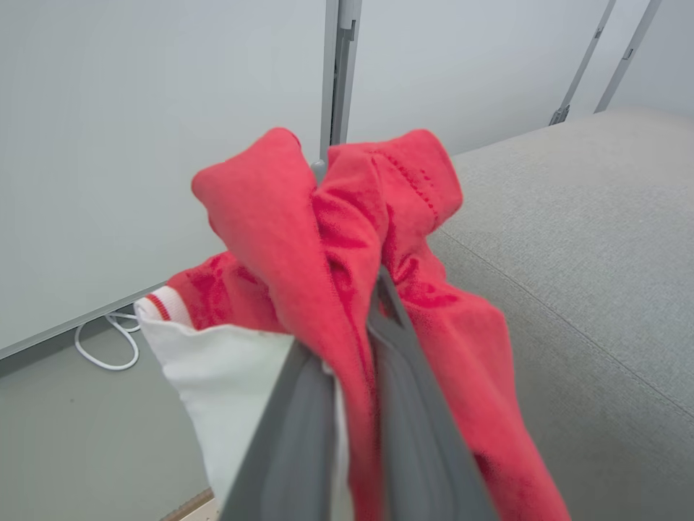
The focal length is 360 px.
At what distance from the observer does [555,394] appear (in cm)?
36.1

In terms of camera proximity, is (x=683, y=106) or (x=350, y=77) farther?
(x=683, y=106)

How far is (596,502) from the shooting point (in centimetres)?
35.8

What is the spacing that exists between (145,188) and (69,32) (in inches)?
8.89

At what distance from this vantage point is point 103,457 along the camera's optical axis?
1.772 feet

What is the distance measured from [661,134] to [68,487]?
1.270 metres

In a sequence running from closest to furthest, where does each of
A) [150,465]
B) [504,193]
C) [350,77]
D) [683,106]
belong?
[504,193] < [150,465] < [350,77] < [683,106]

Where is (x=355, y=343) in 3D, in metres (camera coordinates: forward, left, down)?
(0.074, -0.002, 0.017)

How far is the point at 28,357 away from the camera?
64.5 cm

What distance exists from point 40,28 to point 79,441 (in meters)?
0.571

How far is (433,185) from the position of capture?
0.340ft

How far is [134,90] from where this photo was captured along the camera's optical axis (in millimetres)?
479

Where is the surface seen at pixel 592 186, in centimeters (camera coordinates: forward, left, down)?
(50.0, -36.6, -11.1)

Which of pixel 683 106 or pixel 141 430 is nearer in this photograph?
pixel 141 430

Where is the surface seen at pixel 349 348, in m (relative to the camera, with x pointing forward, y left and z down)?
(0.072, -0.001, 0.018)

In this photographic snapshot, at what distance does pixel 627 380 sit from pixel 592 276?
0.112m

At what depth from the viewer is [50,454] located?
53.7 cm

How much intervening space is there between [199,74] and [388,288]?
56.2 cm

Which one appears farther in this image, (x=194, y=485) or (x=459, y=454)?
(x=194, y=485)

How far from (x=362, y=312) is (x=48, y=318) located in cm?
71.8

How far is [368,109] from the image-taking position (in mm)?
760

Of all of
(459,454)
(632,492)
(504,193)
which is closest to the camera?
(459,454)

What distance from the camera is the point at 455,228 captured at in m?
0.452
